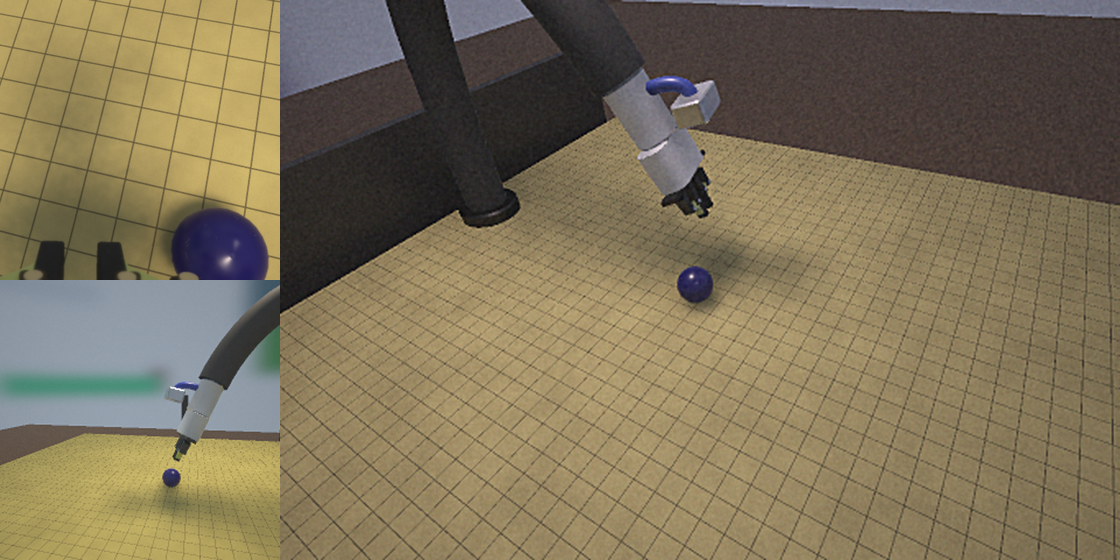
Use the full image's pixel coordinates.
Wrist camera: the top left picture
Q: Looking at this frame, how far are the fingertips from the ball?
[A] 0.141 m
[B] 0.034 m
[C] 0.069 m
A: C
